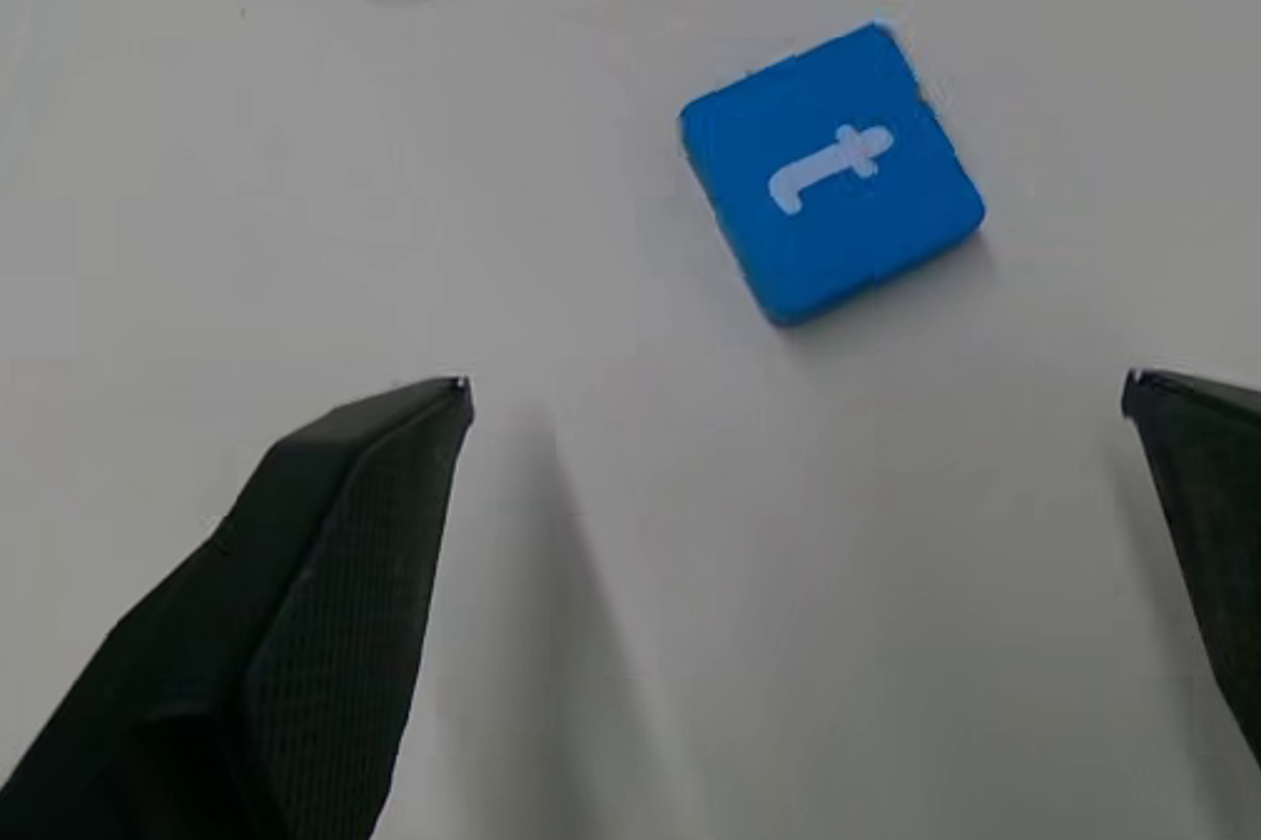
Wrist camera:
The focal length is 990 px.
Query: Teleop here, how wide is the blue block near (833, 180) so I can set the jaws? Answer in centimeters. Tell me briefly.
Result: Side to side, the width of the blue block near (833, 180) is about 3.2 centimeters.
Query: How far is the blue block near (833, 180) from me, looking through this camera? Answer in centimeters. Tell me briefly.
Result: From the lens, the blue block near (833, 180) is about 13.0 centimeters away.
